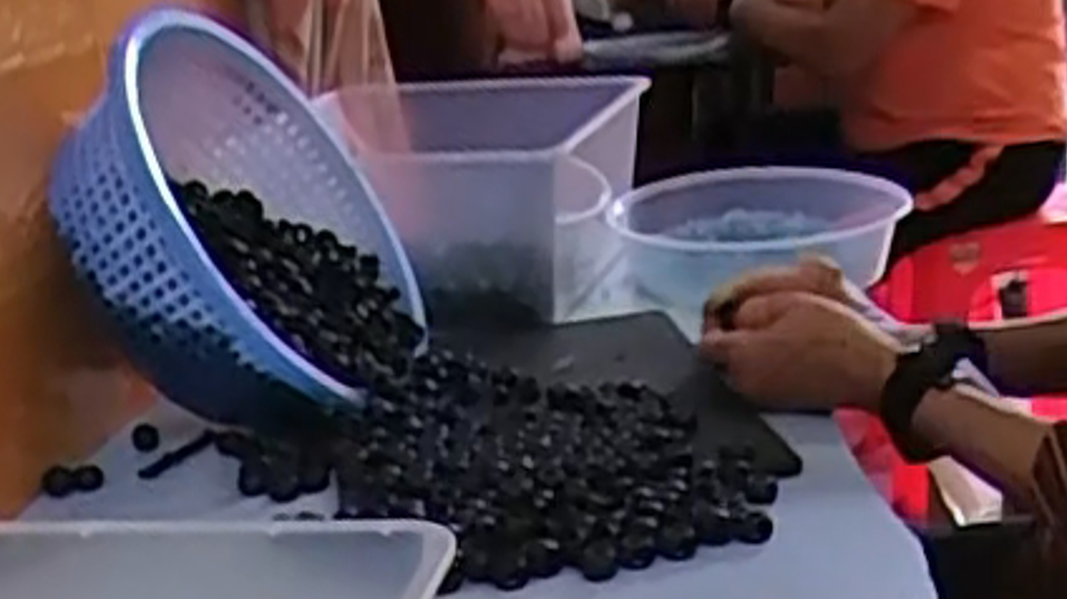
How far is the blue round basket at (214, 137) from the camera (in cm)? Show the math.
Opposite edges: (117, 39), (359, 403)
True size ~ 28.3 cm
Size in pixels = sqrt((359 - 117)**2 + (403 - 39)**2) = 437 px
Focal length ~ 1460 px
Depth = focal length * true size / size in pixels = 1460 * 28.3 / 437 = 94.5 cm
